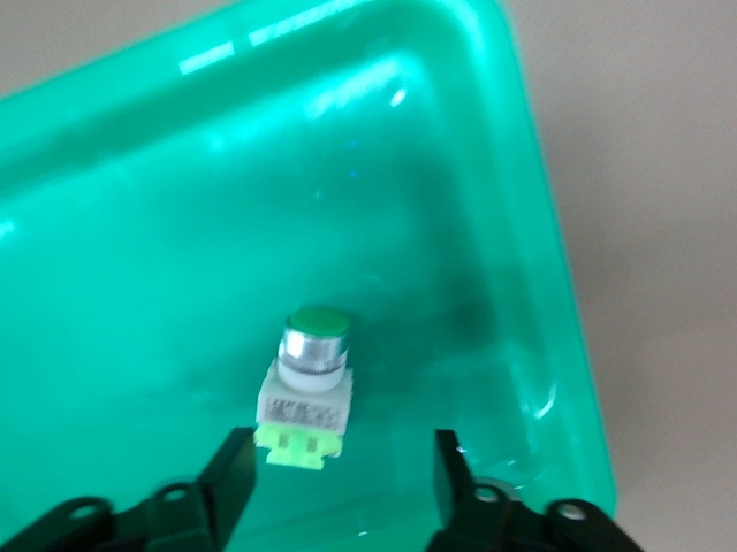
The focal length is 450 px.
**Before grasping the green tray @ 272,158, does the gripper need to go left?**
Yes

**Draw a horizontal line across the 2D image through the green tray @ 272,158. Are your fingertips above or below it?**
Below

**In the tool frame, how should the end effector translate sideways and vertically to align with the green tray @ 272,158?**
2.8 centimeters left and 10.8 centimeters up

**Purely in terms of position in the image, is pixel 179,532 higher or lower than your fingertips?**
Lower

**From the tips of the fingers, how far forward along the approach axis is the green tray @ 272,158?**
Around 1.6 centimeters

